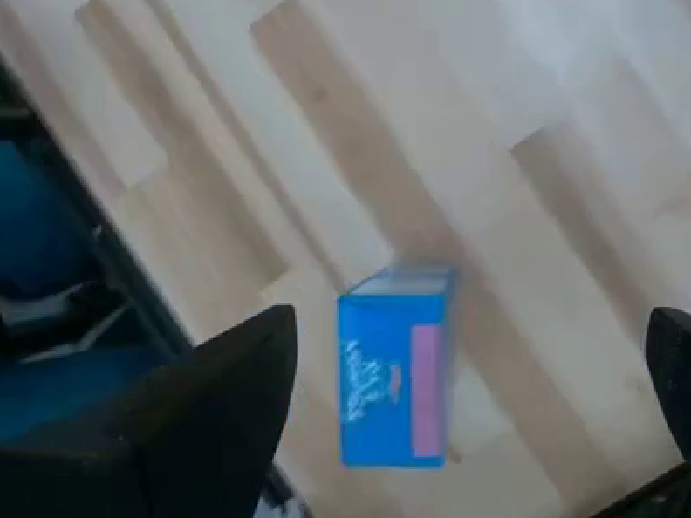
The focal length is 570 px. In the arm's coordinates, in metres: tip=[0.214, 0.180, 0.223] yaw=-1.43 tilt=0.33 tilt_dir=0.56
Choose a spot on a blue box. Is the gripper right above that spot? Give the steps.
Blue box: pixel (395, 367)
Where the gripper would land: (495, 245)
Gap right in the picture ≈ -0.036 m
Gap up in the picture ≈ -0.039 m
Picture right, in the arm's axes = (cos(yaw), sin(yaw)) = (cos(-1.43), sin(-1.43)) = (0.140, -0.990)
Picture up, in the arm's axes = (-sin(yaw), cos(yaw)) = (0.990, 0.140)
Move = gap right × picture right + gap up × picture up = -0.036 × (0.140, -0.990) + (-0.039) × (0.990, 0.140) = (-0.044, 0.030) m
Target = tip + move = (0.214, 0.180) + (-0.044, 0.030) = (0.170, 0.210) m
Distance to move = √((-0.044)² + 0.030²) = 0.053 m
Lined up (within 0.02 m)? 0.053 ≥ 0.02, so no
